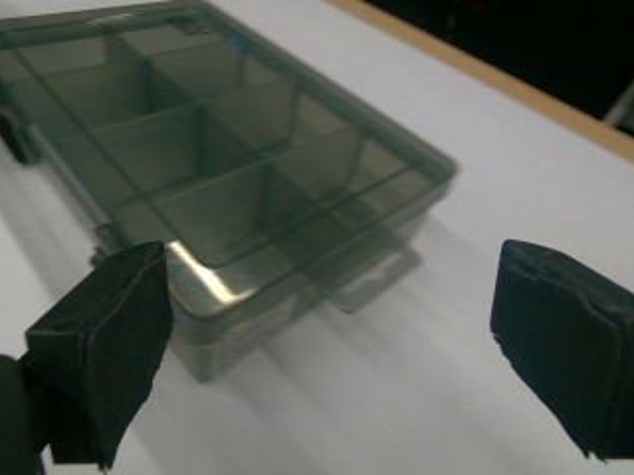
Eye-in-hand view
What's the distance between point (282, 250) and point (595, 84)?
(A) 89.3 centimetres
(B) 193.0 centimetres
(B)

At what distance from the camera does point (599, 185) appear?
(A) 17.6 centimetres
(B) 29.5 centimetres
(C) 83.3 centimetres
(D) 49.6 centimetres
(B)

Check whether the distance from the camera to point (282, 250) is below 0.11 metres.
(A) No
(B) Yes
(A)

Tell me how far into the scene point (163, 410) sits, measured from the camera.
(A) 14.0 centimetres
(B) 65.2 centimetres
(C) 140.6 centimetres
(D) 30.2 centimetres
(A)

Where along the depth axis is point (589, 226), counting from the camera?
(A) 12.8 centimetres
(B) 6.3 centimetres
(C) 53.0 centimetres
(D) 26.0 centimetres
(D)

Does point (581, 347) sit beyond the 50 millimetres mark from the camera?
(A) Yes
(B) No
(A)

